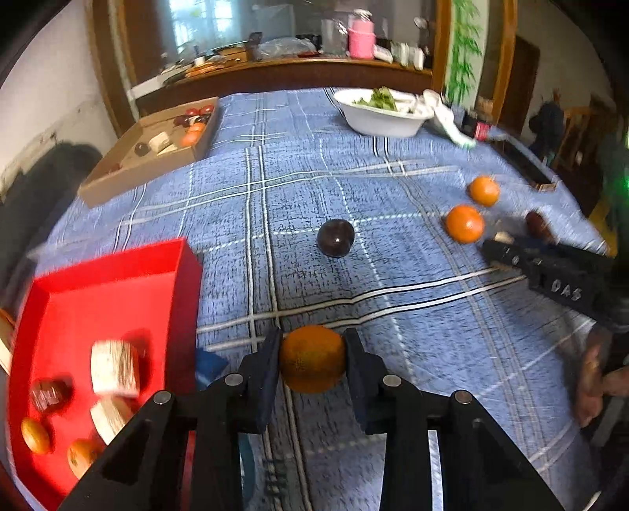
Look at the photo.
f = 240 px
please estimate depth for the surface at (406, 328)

138 millimetres

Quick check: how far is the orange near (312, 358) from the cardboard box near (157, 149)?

399 millimetres

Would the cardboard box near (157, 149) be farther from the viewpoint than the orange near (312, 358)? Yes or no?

yes

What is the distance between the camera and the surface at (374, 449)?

97 millimetres

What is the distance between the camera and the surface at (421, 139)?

290 millimetres

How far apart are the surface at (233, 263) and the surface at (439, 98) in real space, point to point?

429 millimetres

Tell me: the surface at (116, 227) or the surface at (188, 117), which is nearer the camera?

the surface at (116, 227)

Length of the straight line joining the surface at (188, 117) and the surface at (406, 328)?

498 millimetres

